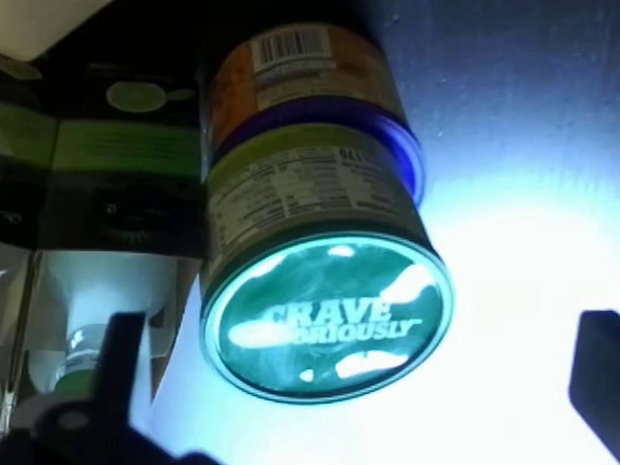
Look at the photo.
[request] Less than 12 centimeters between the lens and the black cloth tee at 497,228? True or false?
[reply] I'd need a view that shows the black cloth tee, and this one doesn't.
